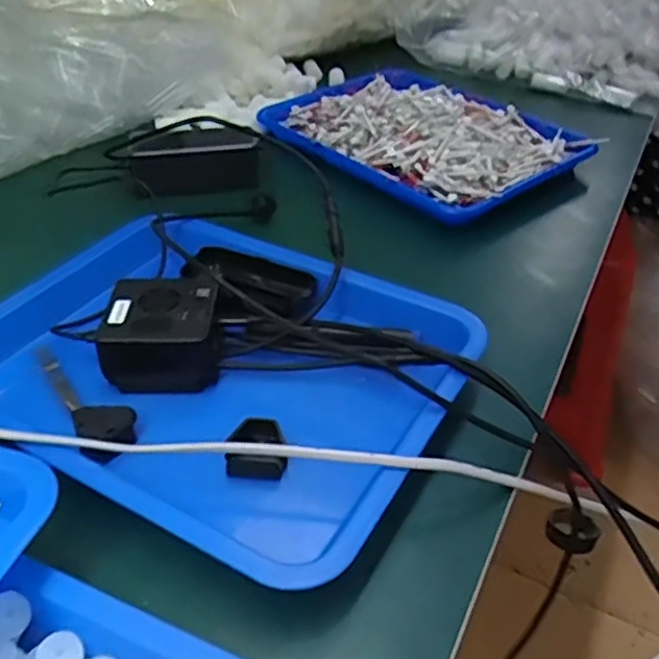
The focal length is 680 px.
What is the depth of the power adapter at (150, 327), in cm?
49.1
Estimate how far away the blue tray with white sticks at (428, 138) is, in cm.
77.1
